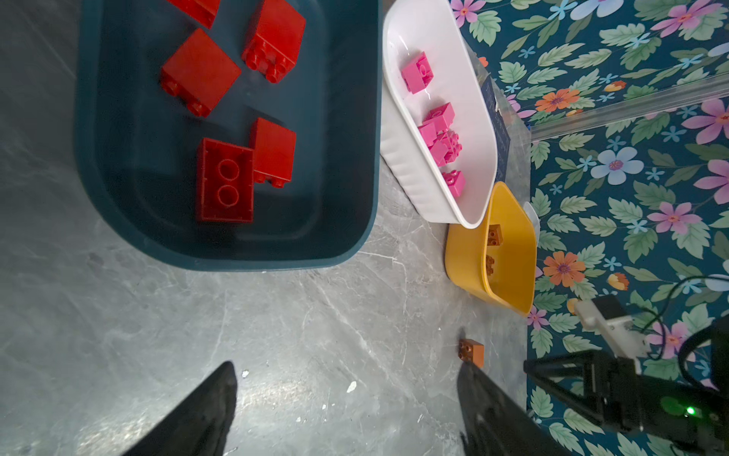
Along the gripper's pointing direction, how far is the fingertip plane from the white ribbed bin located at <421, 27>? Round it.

13 in

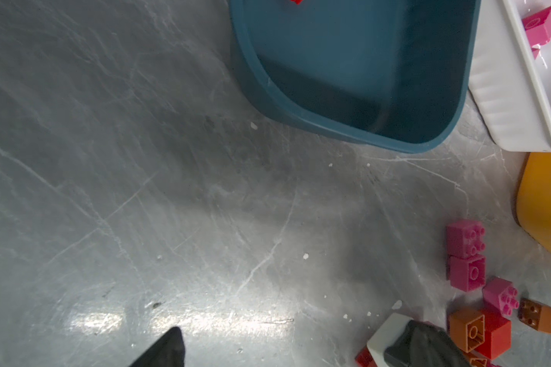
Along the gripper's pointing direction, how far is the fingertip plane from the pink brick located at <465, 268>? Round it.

6 in

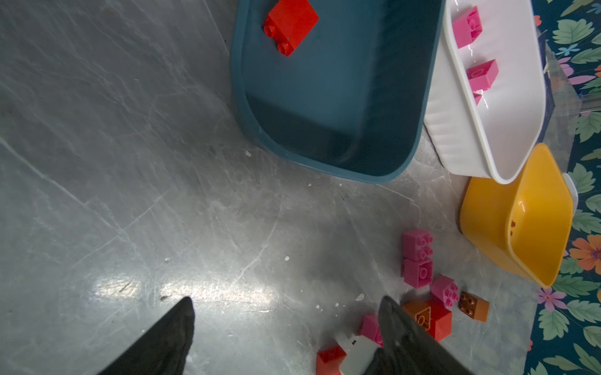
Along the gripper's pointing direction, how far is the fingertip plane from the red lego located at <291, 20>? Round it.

6 in

